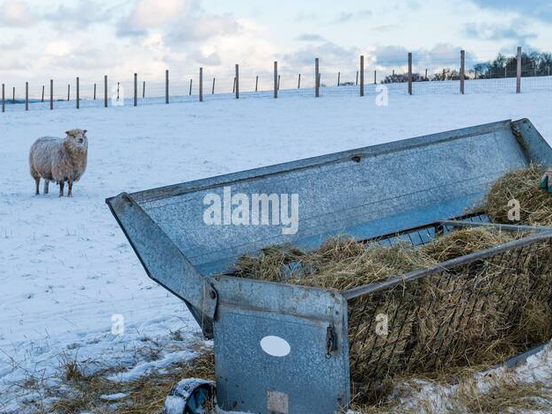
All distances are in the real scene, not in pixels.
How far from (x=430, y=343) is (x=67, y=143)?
38.3ft

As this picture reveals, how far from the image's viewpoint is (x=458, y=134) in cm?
779

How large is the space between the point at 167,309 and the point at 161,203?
2540 mm

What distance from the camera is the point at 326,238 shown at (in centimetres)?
627

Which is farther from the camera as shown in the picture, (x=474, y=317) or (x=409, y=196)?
(x=409, y=196)

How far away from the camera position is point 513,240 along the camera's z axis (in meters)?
5.41

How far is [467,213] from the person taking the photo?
706 cm

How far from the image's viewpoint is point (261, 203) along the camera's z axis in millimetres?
5915

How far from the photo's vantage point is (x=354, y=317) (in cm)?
459

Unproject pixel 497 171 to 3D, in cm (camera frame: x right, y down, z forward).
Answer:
(195, -31, 794)

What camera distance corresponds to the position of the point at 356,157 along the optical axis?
6.83 metres

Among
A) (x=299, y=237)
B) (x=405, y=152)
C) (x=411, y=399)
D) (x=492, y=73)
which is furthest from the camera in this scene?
(x=492, y=73)

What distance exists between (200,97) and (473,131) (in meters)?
35.7

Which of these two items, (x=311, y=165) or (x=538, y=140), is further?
(x=538, y=140)

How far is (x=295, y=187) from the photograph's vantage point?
6.27 metres

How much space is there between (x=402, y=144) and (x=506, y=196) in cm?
95

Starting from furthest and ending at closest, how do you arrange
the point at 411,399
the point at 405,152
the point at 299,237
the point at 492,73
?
1. the point at 492,73
2. the point at 405,152
3. the point at 299,237
4. the point at 411,399

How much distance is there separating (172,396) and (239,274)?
0.87 m

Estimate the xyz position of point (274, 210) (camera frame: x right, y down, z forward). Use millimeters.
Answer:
(-13, 22, 6020)

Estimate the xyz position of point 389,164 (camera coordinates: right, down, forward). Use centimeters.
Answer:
(89, -33, 709)

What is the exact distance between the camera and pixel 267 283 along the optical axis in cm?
461

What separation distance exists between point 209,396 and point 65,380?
129 cm

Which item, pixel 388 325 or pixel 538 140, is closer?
pixel 388 325
